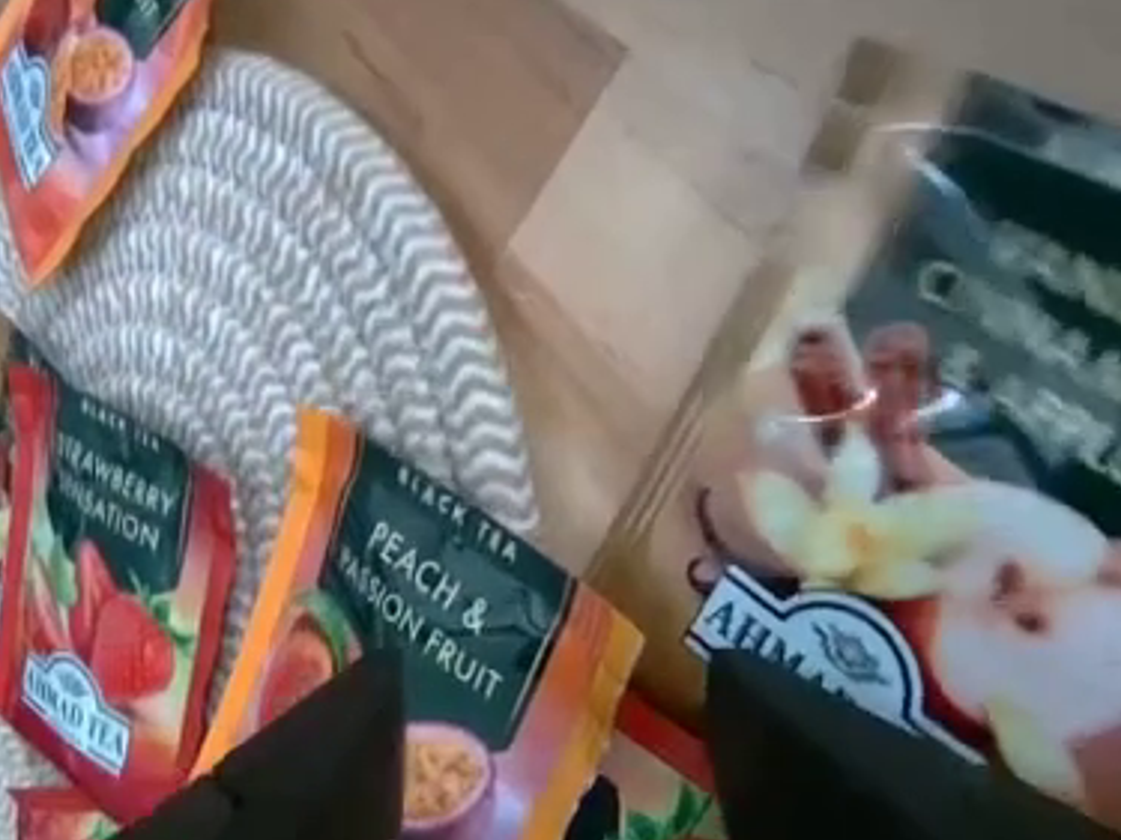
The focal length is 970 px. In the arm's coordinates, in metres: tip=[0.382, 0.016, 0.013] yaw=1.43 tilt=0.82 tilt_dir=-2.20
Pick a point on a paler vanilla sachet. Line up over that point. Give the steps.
Paler vanilla sachet: pixel (1002, 548)
Where the gripper would land: (584, 681)
Gap right in the image ≈ 0.041 m
Gap up in the image ≈ 0.016 m
Image right, in the arm's axes = (cos(yaw), sin(yaw)) = (cos(1.43), sin(1.43)) = (0.140, 0.990)
Image up, in the arm's axes = (-sin(yaw), cos(yaw)) = (-0.990, 0.140)
Move = gap right · image right + gap up · image up = 0.041 · (0.140, 0.990) + 0.016 · (-0.990, 0.140) = (-0.010, 0.043) m
Goal = tip + move = (0.382, 0.016) + (-0.010, 0.043) = (0.372, 0.059) m
Length of the move = √((-0.010)² + 0.043²) = 0.044 m
Lined up before moving (within 0.02 m)? 0.044 ≥ 0.02, so no
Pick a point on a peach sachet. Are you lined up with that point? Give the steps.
Peach sachet: pixel (449, 653)
Where the gripper would land: (584, 681)
Gap right in the image ≈ -0.019 m
Gap up in the image ≈ 0.001 m
Image right, in the arm's axes = (cos(yaw), sin(yaw)) = (cos(1.43), sin(1.43)) = (0.140, 0.990)
Image up, in the arm's axes = (-sin(yaw), cos(yaw)) = (-0.990, 0.140)
Move = gap right · image right + gap up · image up = -0.019 · (0.140, 0.990) + 0.001 · (-0.990, 0.140) = (-0.004, -0.019) m
Goal = tip + move = (0.382, 0.016) + (-0.004, -0.019) = (0.378, -0.003) m
Length of the move = √((-0.004)² + (-0.019)²) = 0.019 m
Lined up (within 0.02 m)? 0.019 < 0.02, so yes
